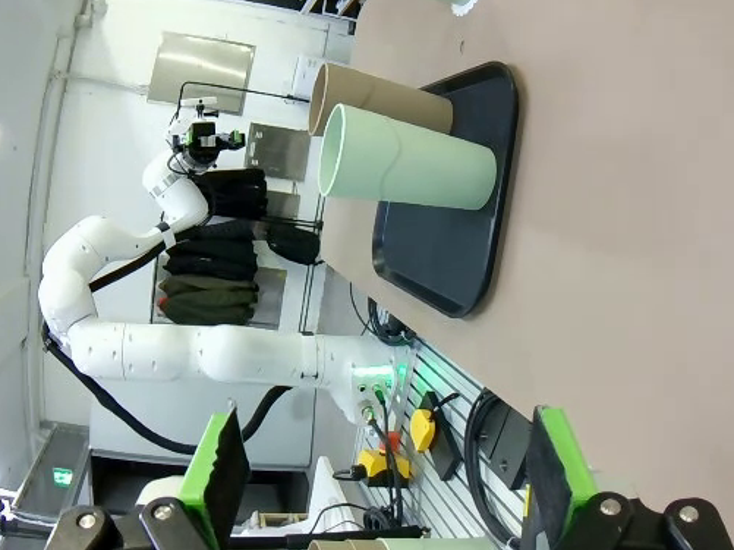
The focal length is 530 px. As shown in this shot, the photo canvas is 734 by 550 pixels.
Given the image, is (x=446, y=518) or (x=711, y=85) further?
(x=446, y=518)

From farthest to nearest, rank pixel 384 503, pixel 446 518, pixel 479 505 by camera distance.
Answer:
pixel 384 503 → pixel 446 518 → pixel 479 505

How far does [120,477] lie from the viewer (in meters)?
4.465

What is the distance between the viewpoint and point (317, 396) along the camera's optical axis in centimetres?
464.1

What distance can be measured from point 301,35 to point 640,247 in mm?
4597

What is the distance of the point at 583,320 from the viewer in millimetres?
366

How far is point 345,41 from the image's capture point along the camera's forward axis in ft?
14.601

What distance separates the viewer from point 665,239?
0.977 feet

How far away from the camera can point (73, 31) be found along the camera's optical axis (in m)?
3.745

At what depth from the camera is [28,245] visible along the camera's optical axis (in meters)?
3.616

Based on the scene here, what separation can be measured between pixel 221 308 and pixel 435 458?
3614 mm

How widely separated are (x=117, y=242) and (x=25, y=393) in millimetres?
3768

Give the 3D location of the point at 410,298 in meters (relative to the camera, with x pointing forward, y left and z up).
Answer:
(0.670, -0.055, -0.030)

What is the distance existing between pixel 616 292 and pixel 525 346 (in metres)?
0.112

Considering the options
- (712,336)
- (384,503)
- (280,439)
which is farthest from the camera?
(280,439)

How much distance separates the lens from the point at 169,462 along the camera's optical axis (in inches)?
171.92

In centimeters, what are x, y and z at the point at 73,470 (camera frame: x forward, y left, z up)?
(391.4, 254.1, -168.6)

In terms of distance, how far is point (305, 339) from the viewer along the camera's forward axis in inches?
40.33

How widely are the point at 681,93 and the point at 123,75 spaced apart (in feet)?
15.062

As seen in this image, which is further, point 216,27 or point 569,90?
point 216,27

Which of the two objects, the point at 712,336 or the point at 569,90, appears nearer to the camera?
the point at 712,336

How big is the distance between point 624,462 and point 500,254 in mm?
234

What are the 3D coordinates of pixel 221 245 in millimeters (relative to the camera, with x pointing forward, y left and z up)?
(4157, 1162, 234)
